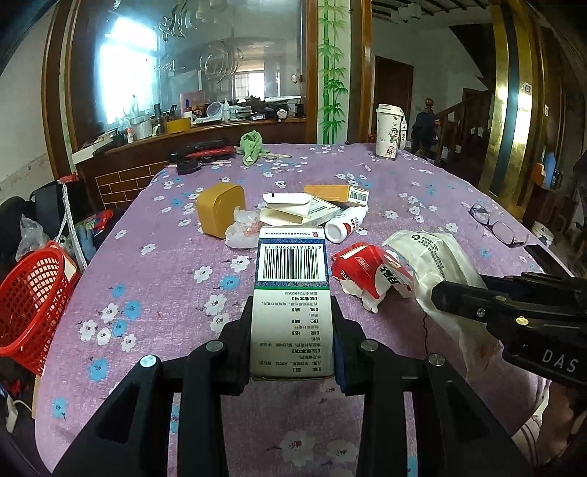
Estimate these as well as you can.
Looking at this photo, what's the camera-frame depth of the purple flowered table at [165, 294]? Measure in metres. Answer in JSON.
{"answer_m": 0.209}

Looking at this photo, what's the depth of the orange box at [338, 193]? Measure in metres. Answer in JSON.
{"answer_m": 0.312}

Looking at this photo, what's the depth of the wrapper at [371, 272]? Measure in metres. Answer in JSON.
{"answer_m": 0.199}

